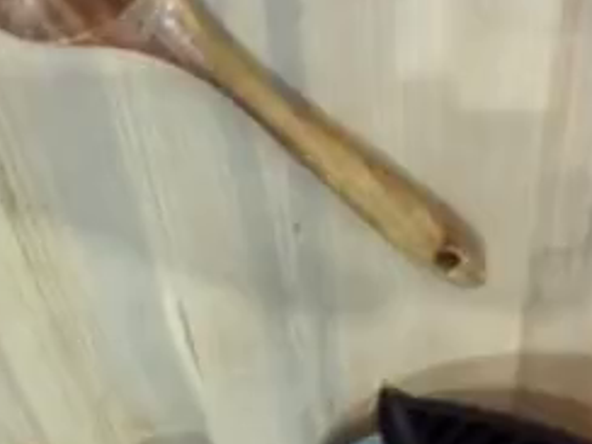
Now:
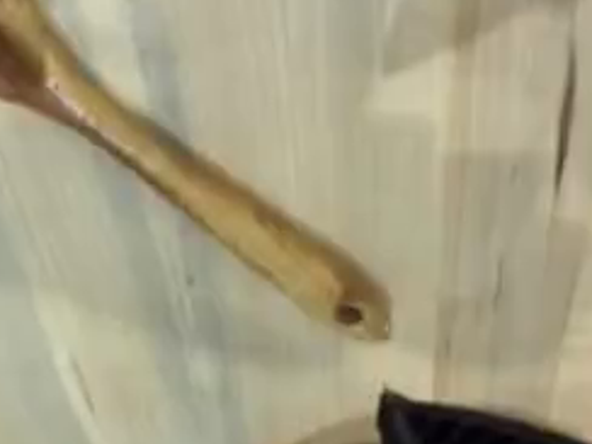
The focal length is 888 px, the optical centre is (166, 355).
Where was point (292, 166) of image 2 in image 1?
[402, 117]
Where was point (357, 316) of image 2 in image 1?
[455, 262]
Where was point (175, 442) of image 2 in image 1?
[270, 387]
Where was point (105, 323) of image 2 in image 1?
[214, 270]
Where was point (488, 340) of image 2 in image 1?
[576, 288]
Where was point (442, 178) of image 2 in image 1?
[543, 129]
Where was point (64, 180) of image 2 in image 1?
[188, 132]
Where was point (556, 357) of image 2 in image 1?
out of view
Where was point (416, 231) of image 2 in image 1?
[514, 181]
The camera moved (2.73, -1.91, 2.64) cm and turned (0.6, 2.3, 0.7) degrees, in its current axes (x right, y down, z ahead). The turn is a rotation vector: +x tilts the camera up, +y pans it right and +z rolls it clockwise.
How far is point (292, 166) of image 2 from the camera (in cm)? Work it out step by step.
Same point in image 1: (402, 117)
Lens distortion: small
Corrected for the turn = (402, 117) rotated by (-0.6, -2.3, -0.7) degrees = (361, 127)
Disparity in x = 361 − 292 = 69 px
Pixels from centre = 361 − 166 = 195 px
Depth = (focal length × move right − pixels from centre × move ahead) / disparity = (888 × 2.73 − 195 × 2.64) / 69 = (2424.24 − 514.8) / 69 = 1909.44 / 69 = 27.7 cm
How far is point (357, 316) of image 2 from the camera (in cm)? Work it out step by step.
Same point in image 1: (455, 262)
Lens distortion: small
Corrected for the turn = (455, 262) rotated by (-0.6, -2.3, -0.7) degrees = (415, 269)
Disparity in x = 415 − 357 = 58 px
Pixels from centre = 415 − 166 = 249 px
Depth = (focal length × move right − pixels from centre × move ahead) / disparity = (888 × 2.73 − 249 × 2.64) / 58 = (2424.24 − 657.36) / 58 = 1766.88 / 58 = 30.5 cm
